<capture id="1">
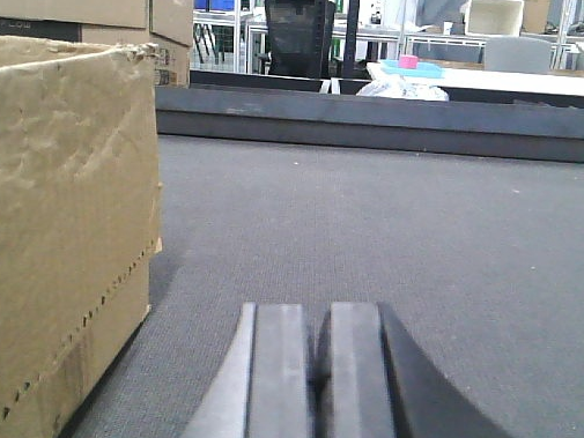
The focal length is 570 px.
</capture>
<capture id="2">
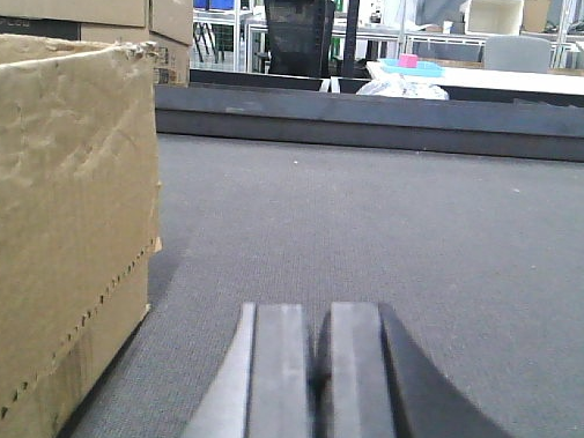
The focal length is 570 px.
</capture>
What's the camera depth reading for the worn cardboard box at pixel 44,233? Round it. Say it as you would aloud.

twenty-six centimetres

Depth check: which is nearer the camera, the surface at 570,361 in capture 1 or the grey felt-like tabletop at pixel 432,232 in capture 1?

the surface at 570,361 in capture 1

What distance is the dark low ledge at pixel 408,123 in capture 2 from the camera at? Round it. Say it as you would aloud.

ninety-five centimetres

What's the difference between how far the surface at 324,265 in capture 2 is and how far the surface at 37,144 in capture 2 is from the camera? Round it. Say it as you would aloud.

twenty-eight centimetres

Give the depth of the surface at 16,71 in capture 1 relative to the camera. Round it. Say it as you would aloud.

twenty-three centimetres

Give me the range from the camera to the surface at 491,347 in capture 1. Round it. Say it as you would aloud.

forty-two centimetres

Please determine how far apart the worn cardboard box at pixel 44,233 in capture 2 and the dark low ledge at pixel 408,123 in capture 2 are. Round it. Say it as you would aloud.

seventy-seven centimetres

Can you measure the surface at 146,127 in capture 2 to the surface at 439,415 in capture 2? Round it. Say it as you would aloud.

thirty-four centimetres

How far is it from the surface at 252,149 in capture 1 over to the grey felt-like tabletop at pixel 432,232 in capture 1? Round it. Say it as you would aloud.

thirty-eight centimetres

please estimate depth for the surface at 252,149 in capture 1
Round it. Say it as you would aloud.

ninety-two centimetres

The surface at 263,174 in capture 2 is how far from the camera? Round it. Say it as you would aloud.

seventy-eight centimetres

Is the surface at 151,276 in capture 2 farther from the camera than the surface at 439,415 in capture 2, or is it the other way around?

the surface at 151,276 in capture 2

